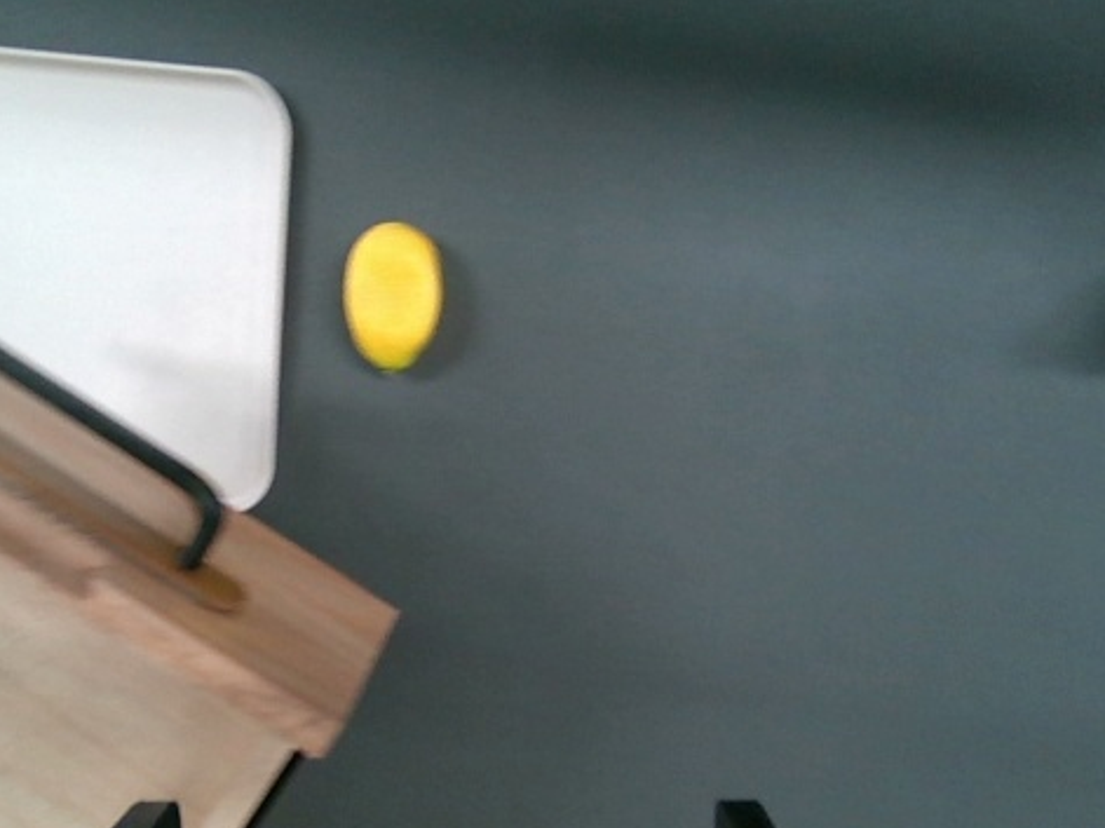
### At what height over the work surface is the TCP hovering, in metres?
Around 0.434 metres

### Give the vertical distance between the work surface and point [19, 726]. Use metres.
Around 0.205 metres

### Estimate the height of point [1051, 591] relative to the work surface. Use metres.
Around 0.000 metres

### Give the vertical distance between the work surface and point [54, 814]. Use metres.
Around 0.206 metres

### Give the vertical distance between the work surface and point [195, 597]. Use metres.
Around 0.275 metres

